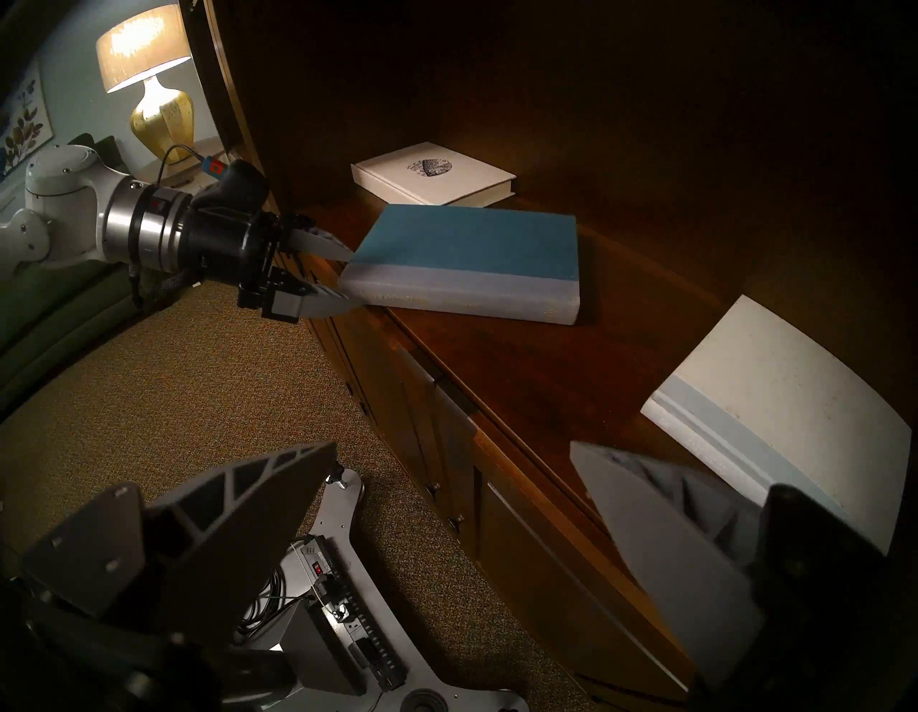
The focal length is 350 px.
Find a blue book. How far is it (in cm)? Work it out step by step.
Position in the image: (438, 258)
Endpoints: (358, 248), (578, 271)
Size in pixels = √((578 − 358)² + (271 − 248)²) = 221 px
Physical size ≈ 23.8 cm
Distance from the camera = focal length × physical size ÷ size in pixels = 350 × 23.8 ÷ 221 = 37.7 cm
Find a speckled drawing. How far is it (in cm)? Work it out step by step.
Position in the image: (431, 167)
Endpoints: (407, 168), (452, 166)
Size in pixels = √((452 − 407)² + (168 − 166)²) = 45 px
Physical size ≈ 7.0 cm
Distance from the camera = focal length × physical size ÷ size in pixels = 350 × 7.0 ÷ 45 = 54.4 cm
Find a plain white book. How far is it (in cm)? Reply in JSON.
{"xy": [760, 401], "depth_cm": 24.0}
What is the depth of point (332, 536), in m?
0.839
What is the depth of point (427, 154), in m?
0.578
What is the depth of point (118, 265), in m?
1.361
